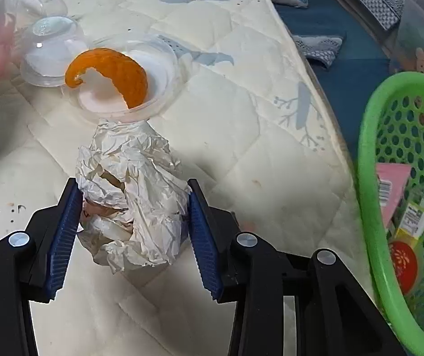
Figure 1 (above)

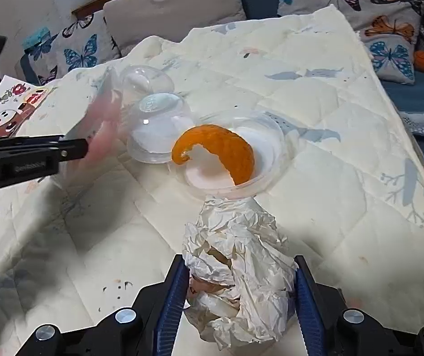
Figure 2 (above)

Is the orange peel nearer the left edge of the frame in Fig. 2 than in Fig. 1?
No.
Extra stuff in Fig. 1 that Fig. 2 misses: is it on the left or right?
Right.
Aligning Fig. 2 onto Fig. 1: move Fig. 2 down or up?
Up.
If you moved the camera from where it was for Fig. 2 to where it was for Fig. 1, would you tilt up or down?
Down.
